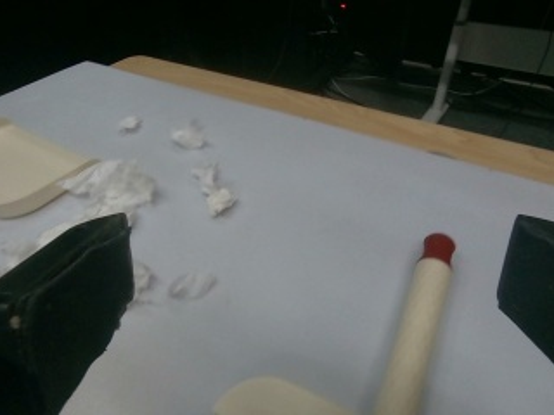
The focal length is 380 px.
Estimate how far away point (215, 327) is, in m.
0.242
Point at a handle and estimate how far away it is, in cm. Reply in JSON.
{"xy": [402, 384], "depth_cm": 20.3}
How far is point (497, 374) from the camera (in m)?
0.216
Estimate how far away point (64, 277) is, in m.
0.063
